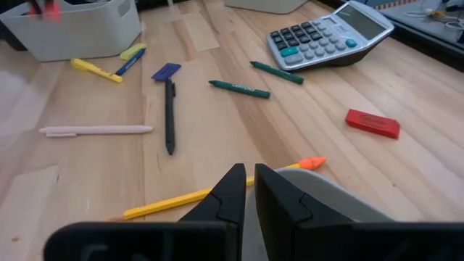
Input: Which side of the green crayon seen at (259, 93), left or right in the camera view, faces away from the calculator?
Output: Left.
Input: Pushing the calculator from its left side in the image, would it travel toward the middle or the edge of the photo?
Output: The edge.
